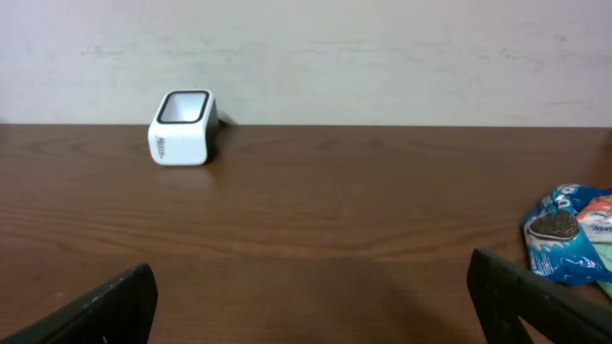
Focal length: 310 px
**Question:** Looking down from my wrist, is the blue cookie pack at column 555, row 229 off to my left? Reply YES or NO.
**Answer:** NO

**Question:** Please estimate how far the blue cookie pack at column 555, row 229 lies ahead of the gripper tips along its pointing axis. Measure in mm.
**Answer:** 180

